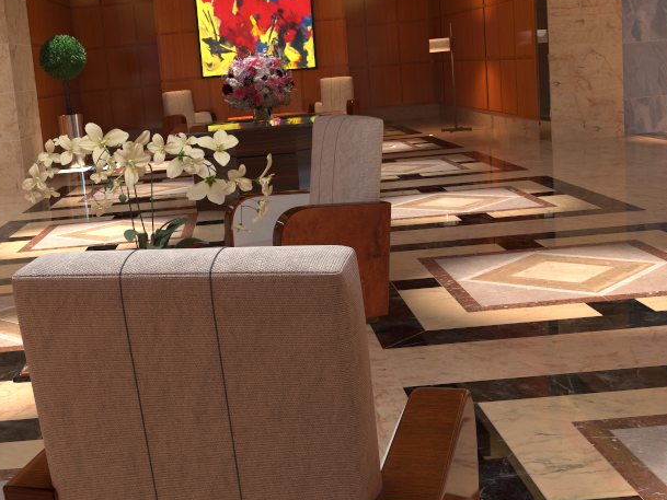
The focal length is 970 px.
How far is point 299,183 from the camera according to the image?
845cm

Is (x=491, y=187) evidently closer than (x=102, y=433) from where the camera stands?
No

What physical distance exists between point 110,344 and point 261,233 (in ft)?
11.3

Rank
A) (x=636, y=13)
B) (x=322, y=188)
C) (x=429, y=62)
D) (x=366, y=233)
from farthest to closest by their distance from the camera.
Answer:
1. (x=429, y=62)
2. (x=636, y=13)
3. (x=322, y=188)
4. (x=366, y=233)

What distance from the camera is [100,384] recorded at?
150 cm

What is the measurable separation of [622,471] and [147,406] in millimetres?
1831

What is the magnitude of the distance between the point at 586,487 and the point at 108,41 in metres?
17.0

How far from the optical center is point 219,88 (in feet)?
54.2

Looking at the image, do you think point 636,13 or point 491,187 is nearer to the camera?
point 491,187

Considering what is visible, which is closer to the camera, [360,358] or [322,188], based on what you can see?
[360,358]

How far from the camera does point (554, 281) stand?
5.20m

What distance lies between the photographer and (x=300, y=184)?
847cm

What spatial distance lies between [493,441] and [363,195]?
168 cm

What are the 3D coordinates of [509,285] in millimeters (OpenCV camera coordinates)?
(916, 181, 5187)

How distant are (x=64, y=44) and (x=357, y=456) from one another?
13.2 meters

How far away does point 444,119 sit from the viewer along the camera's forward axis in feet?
59.3

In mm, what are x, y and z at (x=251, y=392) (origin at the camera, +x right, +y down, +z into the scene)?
(-123, 212, 1443)

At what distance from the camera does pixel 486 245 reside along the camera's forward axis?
625 cm

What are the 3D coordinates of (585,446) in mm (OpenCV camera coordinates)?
(767, 603, 3076)

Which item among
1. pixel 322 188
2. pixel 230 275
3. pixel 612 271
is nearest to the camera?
pixel 230 275

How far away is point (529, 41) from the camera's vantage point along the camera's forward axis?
12816 mm

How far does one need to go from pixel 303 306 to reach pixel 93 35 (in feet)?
59.0

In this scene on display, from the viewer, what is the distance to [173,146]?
9.58ft
